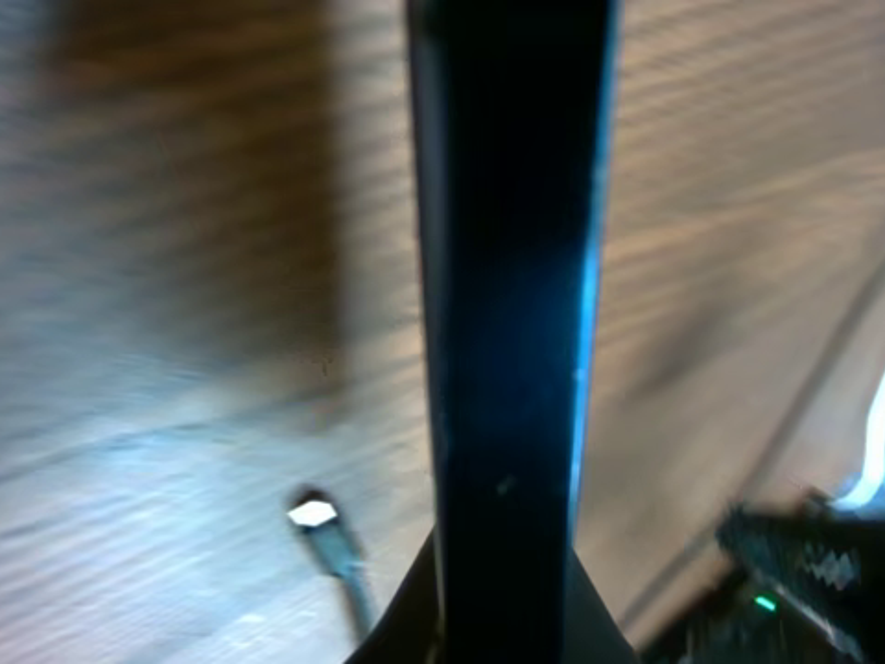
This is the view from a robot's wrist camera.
<question>to point at the dark vertical bar how must the gripper move in left right and up down
Answer in cm. Answer in a sentence.</question>
<answer>Depth aside, aligning with the dark vertical bar needs a move of 0.1 cm to the right and 7.1 cm up.</answer>
